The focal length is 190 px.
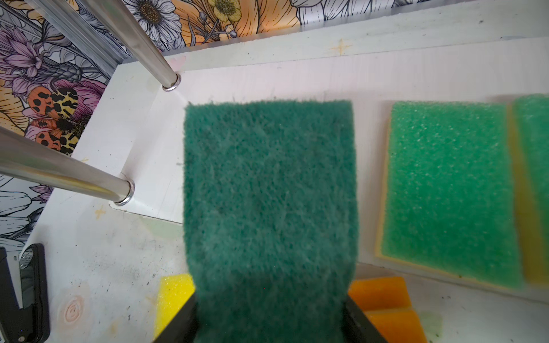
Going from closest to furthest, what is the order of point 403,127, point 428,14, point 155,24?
1. point 403,127
2. point 428,14
3. point 155,24

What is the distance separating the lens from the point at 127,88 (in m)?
0.429

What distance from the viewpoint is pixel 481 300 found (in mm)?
164

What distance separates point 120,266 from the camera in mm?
275

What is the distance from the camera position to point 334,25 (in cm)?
34.6

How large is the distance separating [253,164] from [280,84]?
0.594ft

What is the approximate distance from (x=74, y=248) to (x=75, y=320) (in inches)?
4.02

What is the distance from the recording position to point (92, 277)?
0.925 feet

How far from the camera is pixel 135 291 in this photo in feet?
0.836

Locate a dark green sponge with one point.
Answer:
(270,183)

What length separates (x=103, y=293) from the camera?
268 millimetres

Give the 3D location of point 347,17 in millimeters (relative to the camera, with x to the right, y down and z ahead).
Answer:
(141, -275, 344)

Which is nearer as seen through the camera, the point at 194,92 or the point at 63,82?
the point at 194,92

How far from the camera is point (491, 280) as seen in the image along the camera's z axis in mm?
108

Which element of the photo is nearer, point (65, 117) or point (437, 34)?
point (437, 34)

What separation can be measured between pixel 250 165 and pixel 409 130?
13.8 centimetres

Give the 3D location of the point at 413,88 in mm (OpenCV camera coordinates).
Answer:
(133, -80, 176)

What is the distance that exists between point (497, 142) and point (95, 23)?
27.68 inches
